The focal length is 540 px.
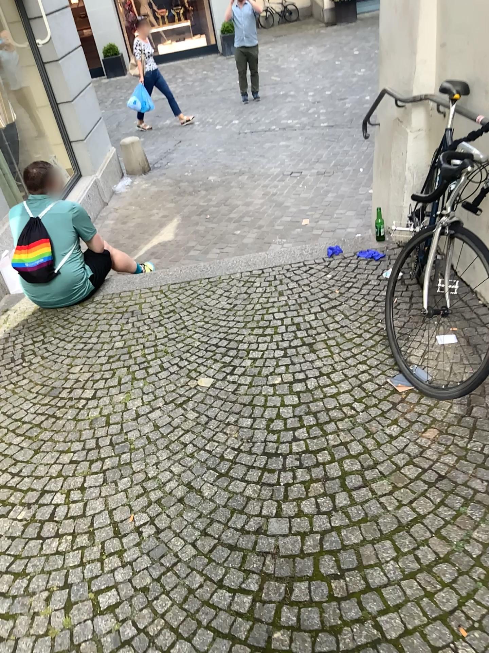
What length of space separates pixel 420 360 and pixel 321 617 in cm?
122

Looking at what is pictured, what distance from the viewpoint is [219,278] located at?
11.6 feet

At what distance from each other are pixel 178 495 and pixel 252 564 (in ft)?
1.34

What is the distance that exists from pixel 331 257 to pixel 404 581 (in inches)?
88.0

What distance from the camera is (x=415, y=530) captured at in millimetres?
1681

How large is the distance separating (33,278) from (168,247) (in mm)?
1733

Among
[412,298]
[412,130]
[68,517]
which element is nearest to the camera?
[68,517]

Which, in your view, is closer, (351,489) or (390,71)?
(351,489)

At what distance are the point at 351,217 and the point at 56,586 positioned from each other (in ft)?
10.6

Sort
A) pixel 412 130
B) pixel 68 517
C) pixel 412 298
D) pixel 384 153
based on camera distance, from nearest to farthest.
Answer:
pixel 68 517 → pixel 412 298 → pixel 412 130 → pixel 384 153

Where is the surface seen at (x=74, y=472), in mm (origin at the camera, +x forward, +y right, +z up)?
(2158, -671, -603)

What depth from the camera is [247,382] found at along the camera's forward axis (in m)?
2.49

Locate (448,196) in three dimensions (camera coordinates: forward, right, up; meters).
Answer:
(1.88, 0.71, 0.42)

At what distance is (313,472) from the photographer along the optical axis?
1.96 m

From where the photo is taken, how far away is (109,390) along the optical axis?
2611 millimetres

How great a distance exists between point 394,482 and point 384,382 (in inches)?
21.0

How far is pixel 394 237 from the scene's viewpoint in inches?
133

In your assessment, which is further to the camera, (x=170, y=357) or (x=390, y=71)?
(x=390, y=71)

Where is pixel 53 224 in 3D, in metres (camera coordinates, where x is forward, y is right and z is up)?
(3.33, -1.16, 0.58)

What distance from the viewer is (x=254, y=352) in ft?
8.86

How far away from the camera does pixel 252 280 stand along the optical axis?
3.40m

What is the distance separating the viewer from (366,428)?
2096 mm

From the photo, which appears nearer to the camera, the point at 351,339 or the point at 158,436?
the point at 158,436
